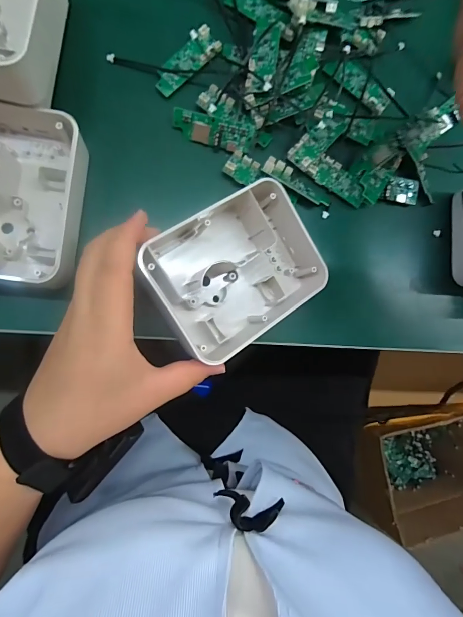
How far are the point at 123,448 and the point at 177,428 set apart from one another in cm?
10.9

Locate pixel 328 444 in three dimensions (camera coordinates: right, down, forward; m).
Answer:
(0.146, 0.204, 0.516)

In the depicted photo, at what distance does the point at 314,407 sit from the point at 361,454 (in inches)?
13.94

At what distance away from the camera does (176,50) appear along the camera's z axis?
0.989 feet

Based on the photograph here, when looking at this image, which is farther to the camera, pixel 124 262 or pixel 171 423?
pixel 171 423

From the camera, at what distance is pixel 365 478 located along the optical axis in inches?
30.38

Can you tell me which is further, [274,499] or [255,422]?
[255,422]

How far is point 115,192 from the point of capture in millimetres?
297

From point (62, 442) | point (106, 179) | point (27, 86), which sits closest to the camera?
point (62, 442)

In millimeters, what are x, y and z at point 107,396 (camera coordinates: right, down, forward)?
(-78, 55, 216)

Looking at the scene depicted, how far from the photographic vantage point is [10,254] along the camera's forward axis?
0.26 meters

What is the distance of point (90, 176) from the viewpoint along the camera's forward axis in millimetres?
293

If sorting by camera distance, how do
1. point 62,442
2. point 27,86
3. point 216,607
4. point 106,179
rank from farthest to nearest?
point 106,179
point 27,86
point 62,442
point 216,607

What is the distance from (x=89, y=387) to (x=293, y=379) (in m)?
0.38

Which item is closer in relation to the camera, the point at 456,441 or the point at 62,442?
the point at 62,442

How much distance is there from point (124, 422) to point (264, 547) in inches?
4.80

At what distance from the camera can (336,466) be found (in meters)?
0.51

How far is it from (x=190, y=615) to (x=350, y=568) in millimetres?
107

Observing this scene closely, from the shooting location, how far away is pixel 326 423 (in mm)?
524

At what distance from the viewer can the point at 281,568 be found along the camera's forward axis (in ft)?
0.69

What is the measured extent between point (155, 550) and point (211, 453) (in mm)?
161

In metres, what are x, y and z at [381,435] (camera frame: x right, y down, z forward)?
(0.323, 0.273, 0.743)

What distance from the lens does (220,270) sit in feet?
0.93
